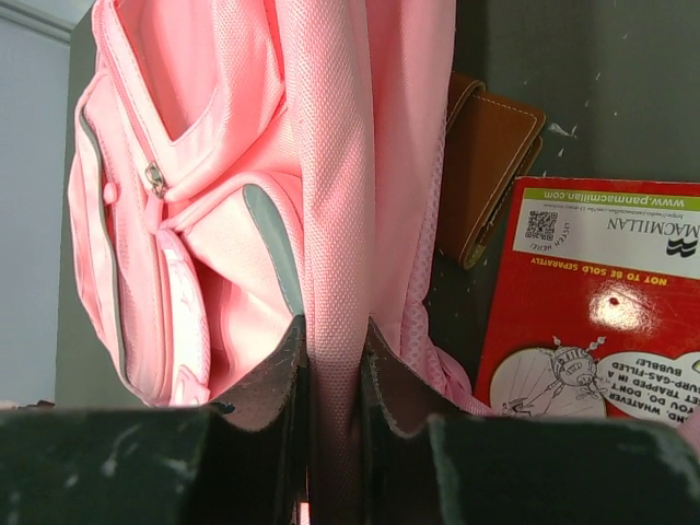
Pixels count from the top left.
farther one between the red book at <596, 295> and the spot at pixel <399, 283> - The red book at <596, 295>
farther one between the spot at pixel <295, 325> and the spot at pixel <485, 377> - The spot at pixel <485, 377>
farther one between the spot at pixel <356, 501> and the brown wallet at <493, 164> - The brown wallet at <493, 164>
farther one between the spot at pixel <474, 298> and the spot at pixel <268, 85> - The spot at pixel <474, 298>
depth reading for the spot at pixel <282, 418> - 2.7 inches
Euclidean the red book at <596, 295>–the spot at pixel <356, 501> - 4.9 inches
Euclidean distance the brown wallet at <493, 164> to the spot at pixel <485, 377> - 3.9 inches
